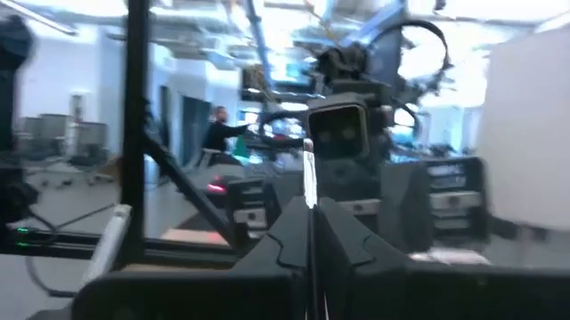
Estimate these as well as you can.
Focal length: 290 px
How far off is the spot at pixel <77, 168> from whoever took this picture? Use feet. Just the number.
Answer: 14.3
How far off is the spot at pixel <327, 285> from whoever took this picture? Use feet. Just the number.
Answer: 0.3
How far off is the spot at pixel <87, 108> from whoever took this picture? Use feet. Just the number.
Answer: 14.5
